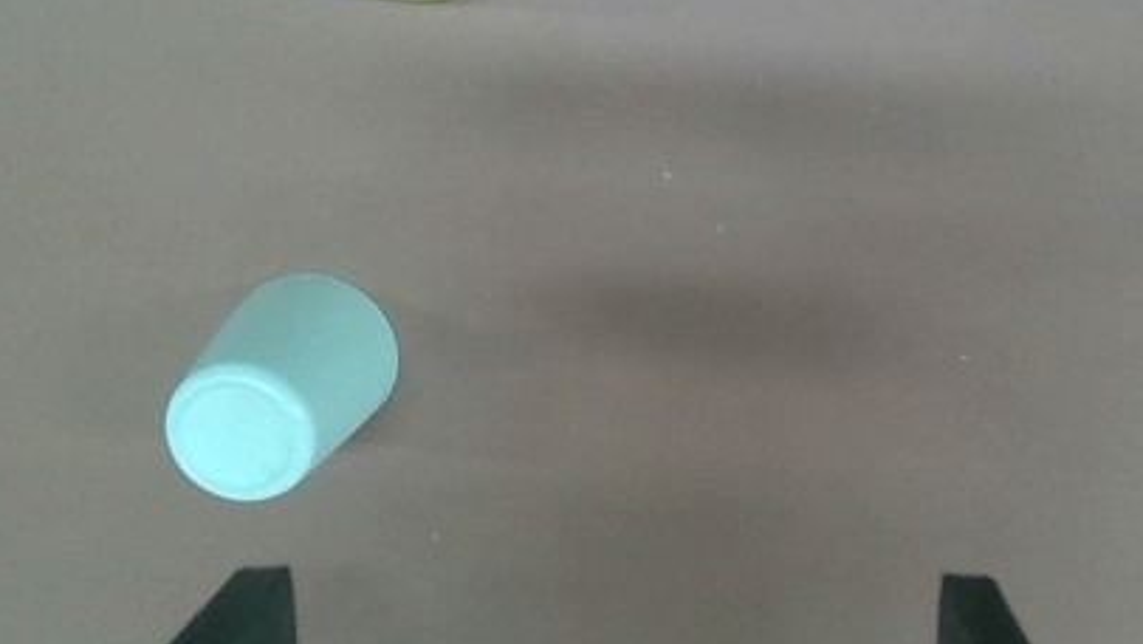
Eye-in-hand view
Q: The light blue cup at pixel (303, 360) — how wide is it in reality?
A: 6.4 cm.
